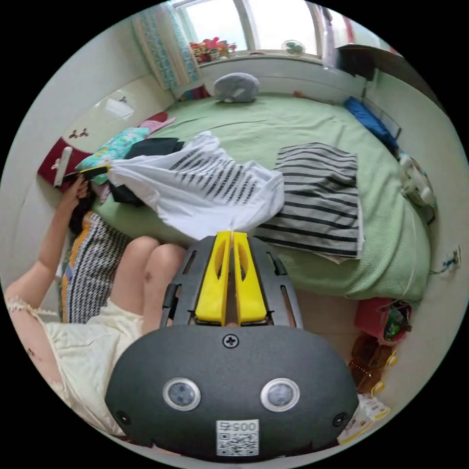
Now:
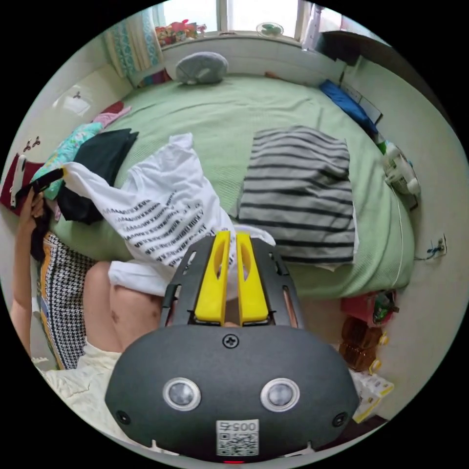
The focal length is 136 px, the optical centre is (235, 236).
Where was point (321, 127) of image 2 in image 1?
[339, 143]
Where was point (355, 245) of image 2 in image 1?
[360, 242]
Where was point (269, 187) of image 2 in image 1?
[285, 189]
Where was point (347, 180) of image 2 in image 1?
[354, 186]
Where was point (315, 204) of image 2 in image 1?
[321, 203]
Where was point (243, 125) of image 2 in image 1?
[270, 142]
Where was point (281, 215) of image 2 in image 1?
[292, 209]
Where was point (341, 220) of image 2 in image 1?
[345, 218]
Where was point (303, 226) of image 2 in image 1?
[309, 219]
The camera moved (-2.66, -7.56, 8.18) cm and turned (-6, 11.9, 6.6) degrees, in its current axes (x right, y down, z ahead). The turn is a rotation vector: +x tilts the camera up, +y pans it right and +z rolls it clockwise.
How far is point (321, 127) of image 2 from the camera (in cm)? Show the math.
Match in image 1: (339, 143)
Lens distortion: too large to triangulate
Depth by eye ~ 42.9 cm
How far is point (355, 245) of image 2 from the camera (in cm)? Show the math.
Match in image 1: (360, 242)
Lens distortion: too large to triangulate
Depth by eye ~ 26.2 cm
